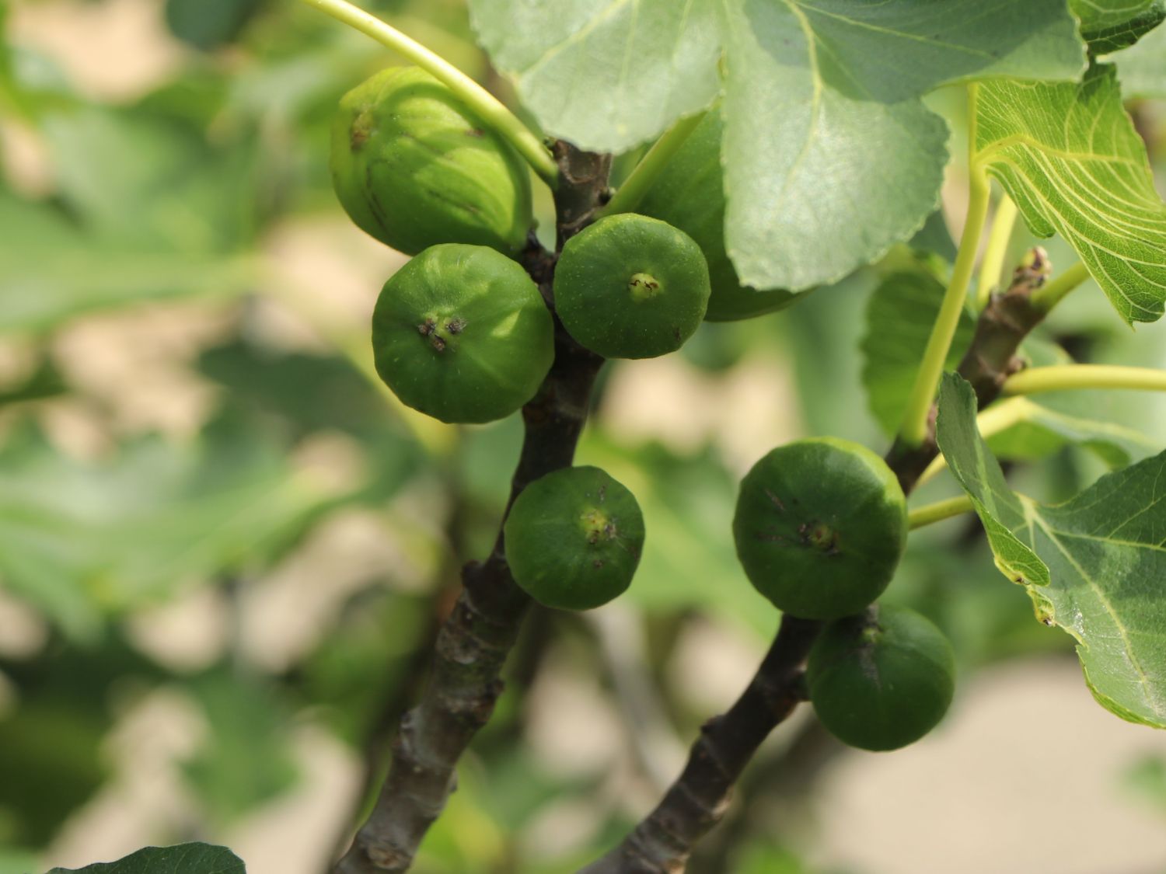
depth of the unripe fig at <706, 221>
=> ~0.349m
depth of the green stem at <951, 300>
=> ~0.377m
depth of the spot at pixel <848, 463>
=> ~0.359m
depth of the spot at pixel <538, 38>
=> ~0.319m
depth of the spot at pixel <1101, 559>
=> ~0.367m
depth of the spot at pixel <897, 659>
=> ~0.367m
How distant is the unripe fig at <706, 221> from the green stem at <951, 300>?
=> ~0.058m
Can you estimate how far the spot at pixel <848, 463> is from the spot at pixel <1101, 559>?
=> ~0.053m
